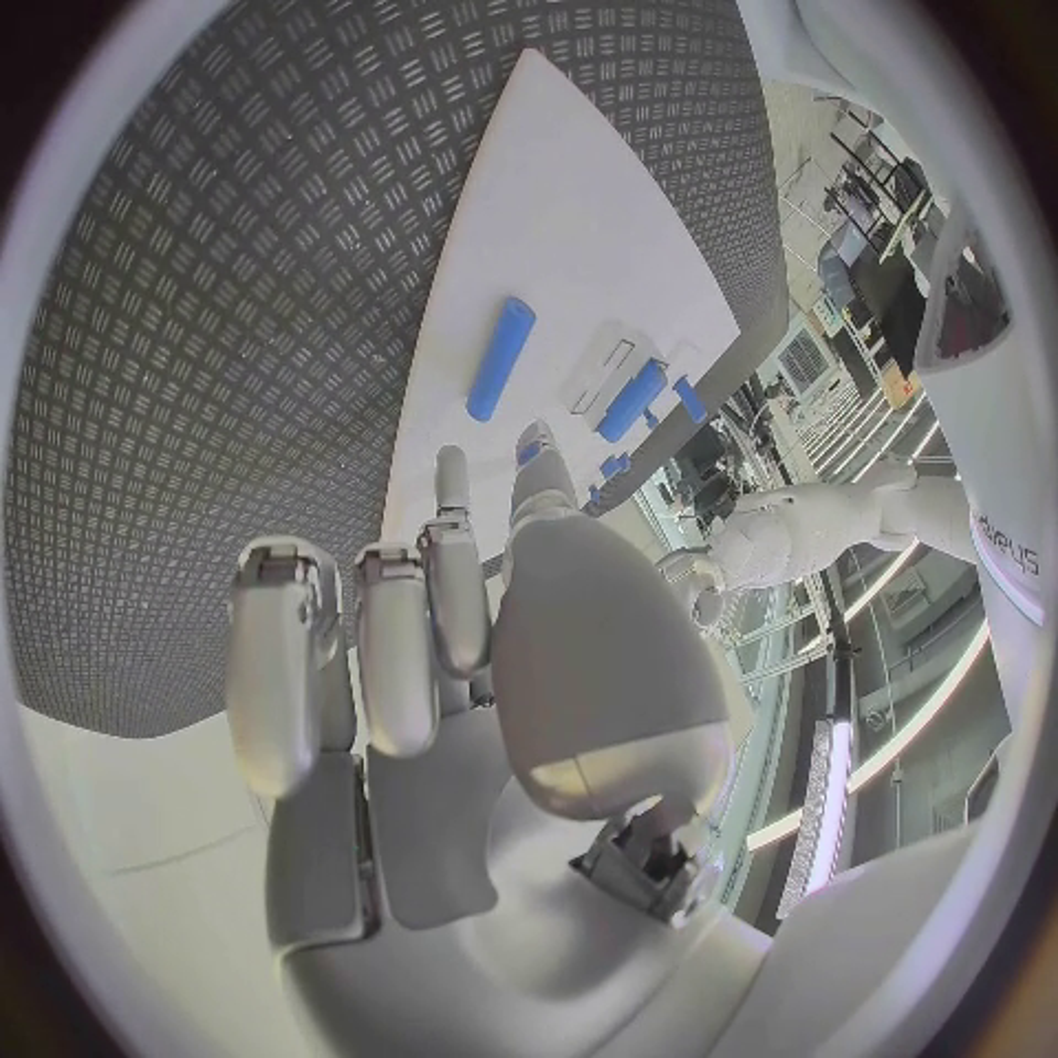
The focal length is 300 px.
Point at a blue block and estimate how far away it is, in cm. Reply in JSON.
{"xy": [516, 320], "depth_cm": 11.0}
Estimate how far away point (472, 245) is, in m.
0.09
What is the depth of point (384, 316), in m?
0.10
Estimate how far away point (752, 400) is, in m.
0.65
